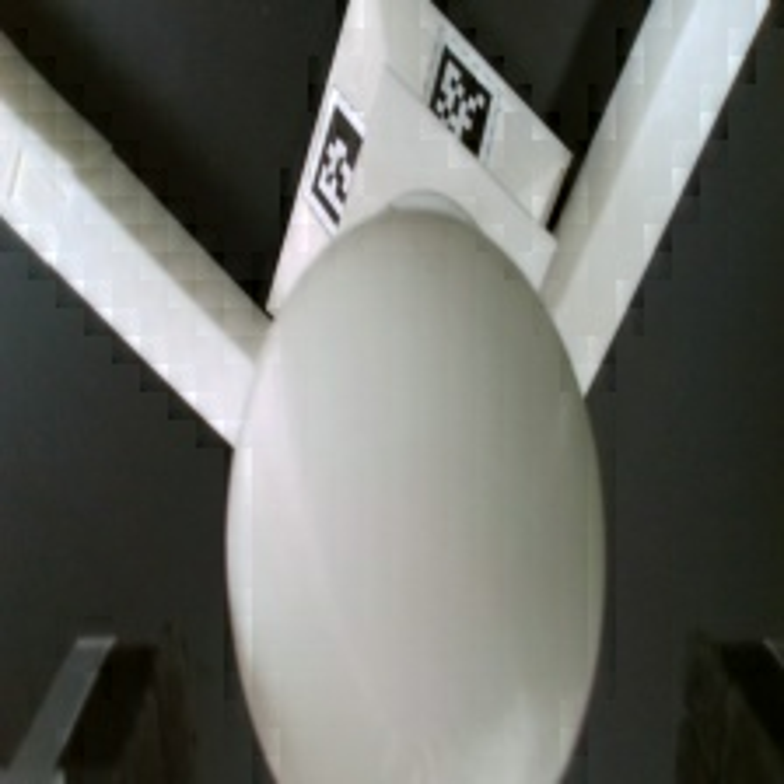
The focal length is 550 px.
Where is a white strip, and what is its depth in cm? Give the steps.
Pixel: (687, 54)
Edge pixels: (588, 154), (677, 195)
Size in pixels = √((677 - 588)² + (195 - 154)²) = 98 px
True size ≈ 3.2 cm
Distance from the camera = focal length × true size / size in pixels = 550 × 3.2 / 98 = 18.0 cm
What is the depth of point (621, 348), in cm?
22.8
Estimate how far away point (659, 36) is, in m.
0.18
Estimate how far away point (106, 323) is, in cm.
22.0
